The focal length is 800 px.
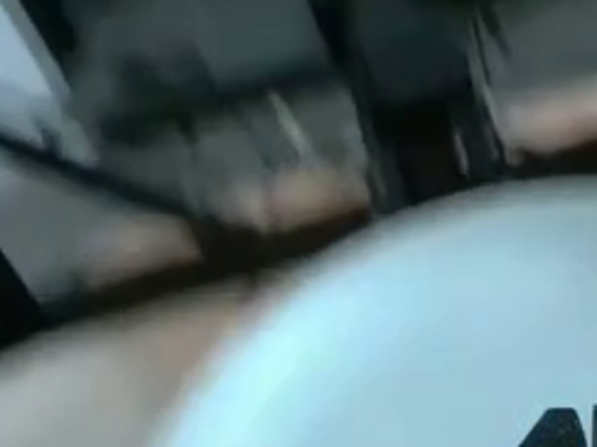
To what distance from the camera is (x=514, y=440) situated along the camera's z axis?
0.703 feet

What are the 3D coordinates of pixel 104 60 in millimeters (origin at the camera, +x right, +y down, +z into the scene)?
(-238, -207, 1159)

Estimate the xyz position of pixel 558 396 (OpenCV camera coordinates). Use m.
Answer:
(0.075, 0.050, 0.221)

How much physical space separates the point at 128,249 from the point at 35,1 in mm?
3060

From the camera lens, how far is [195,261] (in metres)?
0.714

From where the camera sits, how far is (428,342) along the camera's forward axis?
0.826ft

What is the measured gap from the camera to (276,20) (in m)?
1.103

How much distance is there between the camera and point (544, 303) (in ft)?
0.803

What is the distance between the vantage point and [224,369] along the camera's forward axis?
239 millimetres

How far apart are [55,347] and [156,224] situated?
0.192 meters

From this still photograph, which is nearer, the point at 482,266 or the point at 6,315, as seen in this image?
the point at 482,266

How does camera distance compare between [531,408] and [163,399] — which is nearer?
[531,408]

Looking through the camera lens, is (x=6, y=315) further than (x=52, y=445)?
Yes

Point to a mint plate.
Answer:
(519, 413)

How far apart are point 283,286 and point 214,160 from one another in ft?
1.471

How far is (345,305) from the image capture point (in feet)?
0.845

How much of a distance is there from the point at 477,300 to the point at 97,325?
0.505 metres

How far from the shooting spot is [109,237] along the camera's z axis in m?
0.865
